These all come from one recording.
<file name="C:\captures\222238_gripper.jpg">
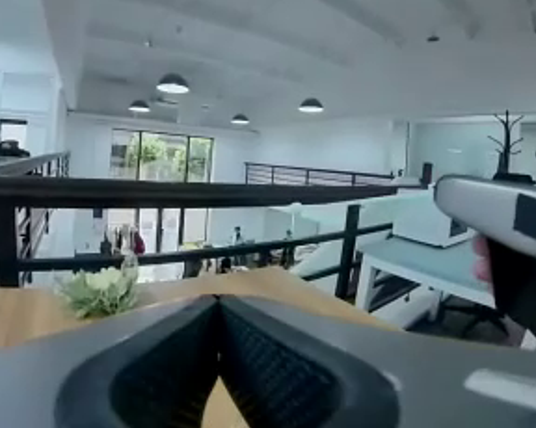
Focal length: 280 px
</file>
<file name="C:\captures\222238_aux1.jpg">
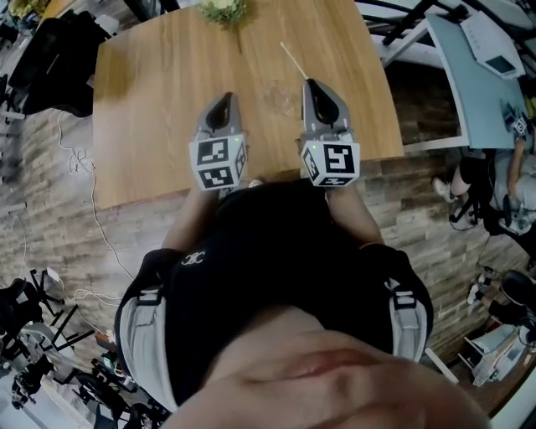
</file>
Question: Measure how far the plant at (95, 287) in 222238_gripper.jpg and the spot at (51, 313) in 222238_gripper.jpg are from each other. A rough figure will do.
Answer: 0.1m

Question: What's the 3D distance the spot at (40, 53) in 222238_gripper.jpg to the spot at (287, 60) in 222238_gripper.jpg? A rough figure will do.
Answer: 4.8m

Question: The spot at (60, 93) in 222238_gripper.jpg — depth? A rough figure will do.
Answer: 3.7m

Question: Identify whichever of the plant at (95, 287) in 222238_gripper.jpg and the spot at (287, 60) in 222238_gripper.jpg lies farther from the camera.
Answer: The spot at (287, 60) in 222238_gripper.jpg

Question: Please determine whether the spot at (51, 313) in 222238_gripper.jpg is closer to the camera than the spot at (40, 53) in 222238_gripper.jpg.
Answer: Yes

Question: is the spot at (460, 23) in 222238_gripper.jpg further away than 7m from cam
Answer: No

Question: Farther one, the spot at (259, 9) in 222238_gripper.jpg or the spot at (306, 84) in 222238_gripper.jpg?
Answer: The spot at (306, 84) in 222238_gripper.jpg

